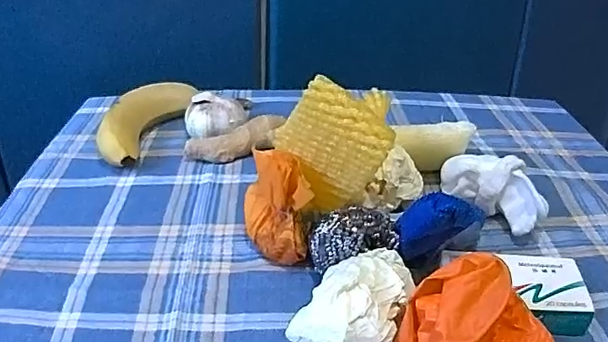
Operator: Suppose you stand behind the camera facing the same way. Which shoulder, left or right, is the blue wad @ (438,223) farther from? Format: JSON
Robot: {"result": "left"}
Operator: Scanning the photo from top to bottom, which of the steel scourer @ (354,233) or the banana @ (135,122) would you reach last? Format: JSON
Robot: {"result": "the steel scourer"}
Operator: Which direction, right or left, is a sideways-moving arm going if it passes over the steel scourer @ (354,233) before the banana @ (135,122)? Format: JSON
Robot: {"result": "left"}
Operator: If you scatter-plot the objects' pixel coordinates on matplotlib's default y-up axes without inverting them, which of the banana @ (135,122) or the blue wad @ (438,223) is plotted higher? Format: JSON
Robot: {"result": "the blue wad"}
